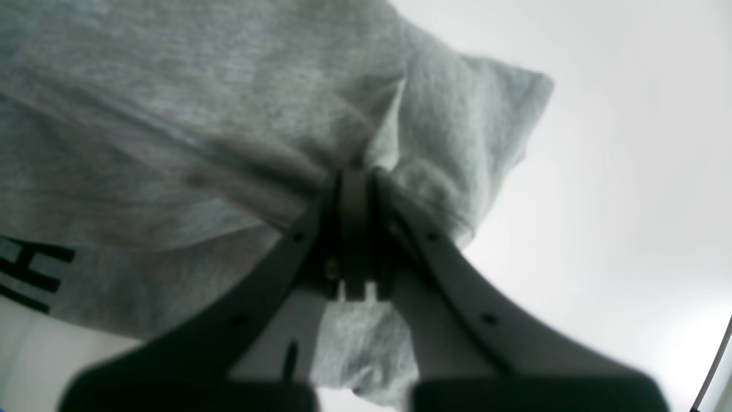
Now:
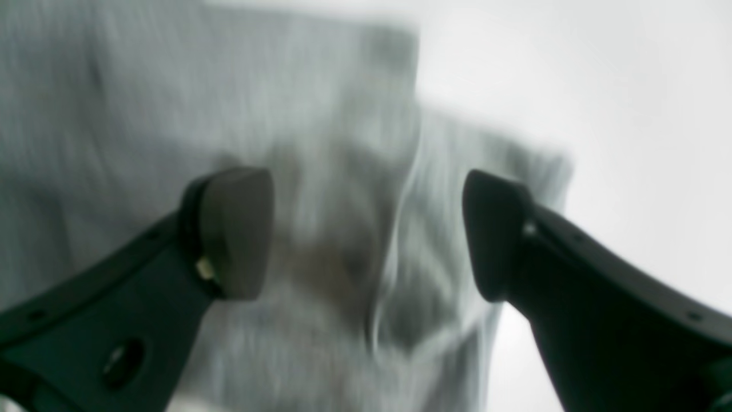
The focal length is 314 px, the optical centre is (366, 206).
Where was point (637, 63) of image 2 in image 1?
[592, 25]
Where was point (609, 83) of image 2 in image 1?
[565, 43]
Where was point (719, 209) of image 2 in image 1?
[639, 175]
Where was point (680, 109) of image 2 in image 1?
[622, 77]
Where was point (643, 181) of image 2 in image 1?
[583, 145]
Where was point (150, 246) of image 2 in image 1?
on the gripper
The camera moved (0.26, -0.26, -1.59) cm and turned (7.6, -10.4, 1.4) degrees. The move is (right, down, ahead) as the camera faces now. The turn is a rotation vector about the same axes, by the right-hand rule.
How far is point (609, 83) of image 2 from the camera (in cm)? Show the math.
Same point in image 1: (565, 43)
Lens distortion: small
With the camera's turn undone = (565, 43) rotated by (-7.6, 10.4, -1.4) degrees = (635, 68)
Disparity in x = 635 - 609 = 26 px
Pixels from centre = 635 - 366 = 269 px
Depth = (focal length × move right - pixels from centre × move ahead) / disparity = (314 × 0.26 - 269 × (-1.59)) / 26 = (81.64 - (-427.71)) / 26 = 509.35 / 26 = 19.6 cm
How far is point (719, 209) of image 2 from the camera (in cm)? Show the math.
Same point in image 1: (639, 175)
Lens distortion: too large to triangulate
Depth ≈ 21.2 cm
